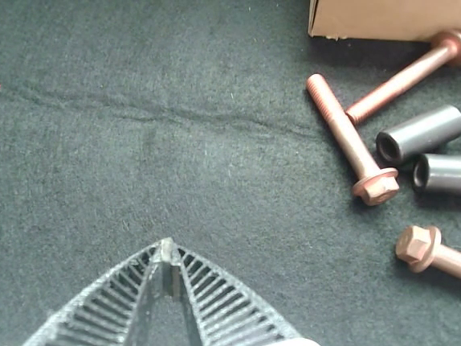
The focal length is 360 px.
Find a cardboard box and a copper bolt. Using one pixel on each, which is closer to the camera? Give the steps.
Cardboard box: pixel (336, 19), depth ≈ 19.1 cm
Copper bolt: pixel (419, 247), depth ≈ 13.9 cm
Depths: 13.9 < 19.1
Closer to the camera: copper bolt
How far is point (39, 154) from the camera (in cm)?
18.3
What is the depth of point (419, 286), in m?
0.147
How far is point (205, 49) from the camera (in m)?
0.200
